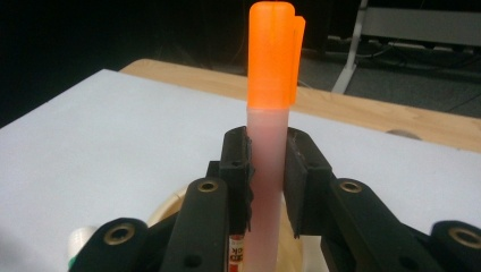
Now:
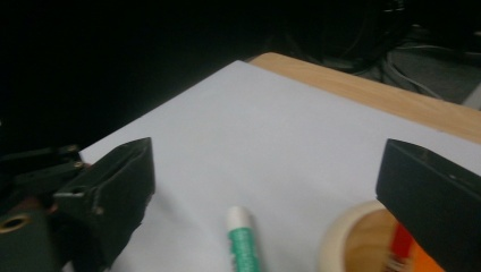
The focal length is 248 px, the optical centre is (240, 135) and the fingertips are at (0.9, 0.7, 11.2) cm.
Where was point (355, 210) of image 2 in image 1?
[174, 196]
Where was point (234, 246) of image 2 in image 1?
out of view
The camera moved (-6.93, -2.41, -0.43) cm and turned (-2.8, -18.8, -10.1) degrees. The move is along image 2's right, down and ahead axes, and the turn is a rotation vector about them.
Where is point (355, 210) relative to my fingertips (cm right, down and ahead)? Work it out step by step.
Same point in image 1: (174, 196)
Lens distortion: small
Corrected for the turn = (174, 196) rotated by (2.8, 18.8, 10.1) degrees = (249, 176)
Parallax in x = 249 - 355 = -106 px
Pixels from centre = 249 - 240 = 9 px
Depth = (focal length * move right - pixels from centre * move ahead) / parallax = (248 * (-6.93) - 9 * (-0.43)) / (-106) = (-1718.64 - (-3.87)) / (-106) = -1714.77 / (-106) = 16.2 cm
Right of the camera = (x - centre x) * depth / focal length = (355 - 240) * 16.2 / 248 = 7.5 cm
Down from the camera = (y - centre y) * depth / focal length = (210 - 135) * 16.2 / 248 = 4.9 cm
Offset = (right, down, depth) - fingertips = (7.5, 4.9, 16.2) - (0.9, 0.7, 11.2) = (6.6, 4.2, 5.0) cm
Would the fingertips close on that exact spot? no
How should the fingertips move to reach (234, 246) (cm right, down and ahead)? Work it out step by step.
Same point in image 1: out of view, so can't triangulate
Depth by eye: about 23.3 cm
Right of the camera = (x - centre x) * depth / focal length = (234 - 240) * 23.3 / 248 = -0.6 cm
Down from the camera = (y - centre y) * depth / focal length = (246 - 135) * 23.3 / 248 = 10.4 cm
Offset = (right, down, depth) - fingertips = (-0.6, 10.4, 23.3) - (0.9, 0.7, 11.2) = (-1.5, 9.7, 12.1) cm
Would the fingertips close on that exact spot? no
